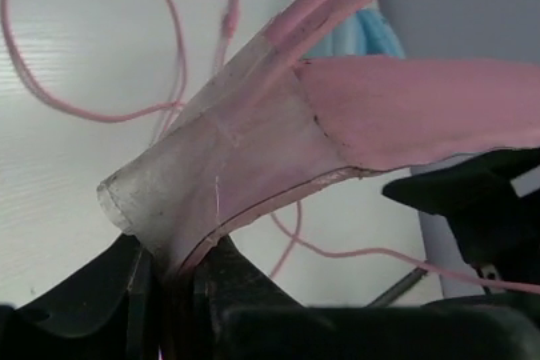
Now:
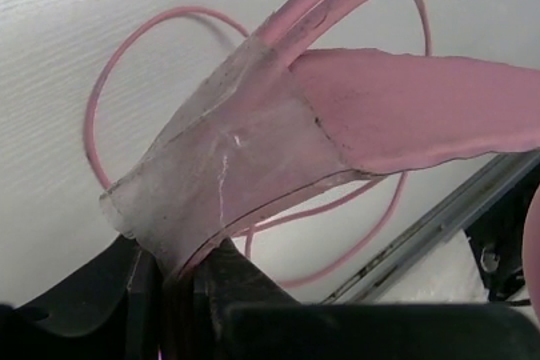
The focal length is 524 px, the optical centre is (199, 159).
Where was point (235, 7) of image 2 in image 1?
hidden
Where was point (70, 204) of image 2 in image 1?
hidden
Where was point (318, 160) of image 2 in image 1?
moved
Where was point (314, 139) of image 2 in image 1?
moved
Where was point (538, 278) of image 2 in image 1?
moved
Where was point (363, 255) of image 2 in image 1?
out of view
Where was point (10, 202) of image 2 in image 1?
out of view
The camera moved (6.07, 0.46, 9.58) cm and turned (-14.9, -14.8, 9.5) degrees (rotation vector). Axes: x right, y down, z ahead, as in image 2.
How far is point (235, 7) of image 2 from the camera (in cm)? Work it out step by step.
In image 1: hidden, so can't triangulate
Depth ≈ 38.6 cm
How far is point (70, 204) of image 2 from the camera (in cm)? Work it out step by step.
In image 1: hidden, so can't triangulate
Depth ≈ 33.1 cm
